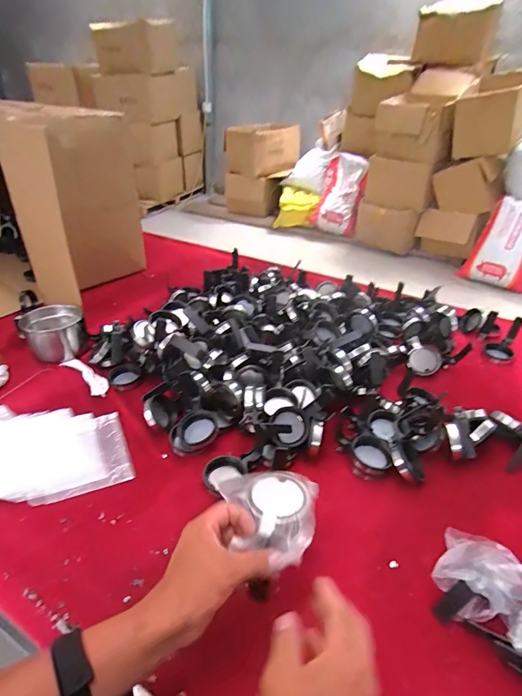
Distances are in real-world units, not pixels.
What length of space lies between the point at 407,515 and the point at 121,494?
1.490 ft

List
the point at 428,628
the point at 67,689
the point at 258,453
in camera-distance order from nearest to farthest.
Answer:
the point at 67,689
the point at 428,628
the point at 258,453

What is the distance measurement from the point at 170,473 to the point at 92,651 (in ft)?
1.141

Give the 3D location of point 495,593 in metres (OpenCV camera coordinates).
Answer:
(0.276, 0.292, 0.447)

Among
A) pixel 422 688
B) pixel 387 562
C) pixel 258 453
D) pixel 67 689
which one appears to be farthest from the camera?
pixel 258 453

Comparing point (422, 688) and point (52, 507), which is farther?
point (52, 507)

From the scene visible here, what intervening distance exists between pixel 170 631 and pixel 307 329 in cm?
72.4

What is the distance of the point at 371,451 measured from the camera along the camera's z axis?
2.241 feet

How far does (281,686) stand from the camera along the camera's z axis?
0.284m

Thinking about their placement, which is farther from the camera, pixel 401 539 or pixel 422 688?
pixel 401 539

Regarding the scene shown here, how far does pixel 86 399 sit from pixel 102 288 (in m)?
0.586

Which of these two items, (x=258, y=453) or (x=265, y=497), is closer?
(x=265, y=497)

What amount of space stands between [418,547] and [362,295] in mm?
770

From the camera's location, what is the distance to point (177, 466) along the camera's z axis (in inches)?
25.88

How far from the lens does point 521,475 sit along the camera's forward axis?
2.255 feet

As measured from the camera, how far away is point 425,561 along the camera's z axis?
1.758 feet

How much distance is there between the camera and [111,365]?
878mm

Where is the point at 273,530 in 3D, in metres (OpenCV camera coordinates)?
(0.012, 0.188, 0.384)

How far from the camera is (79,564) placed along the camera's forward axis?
1.627 feet

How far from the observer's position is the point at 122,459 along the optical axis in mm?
654

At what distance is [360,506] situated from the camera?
1.999 feet

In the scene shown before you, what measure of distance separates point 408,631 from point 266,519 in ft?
0.856

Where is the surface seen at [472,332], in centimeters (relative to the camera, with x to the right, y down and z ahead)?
(59.0, -3.8, 111.9)
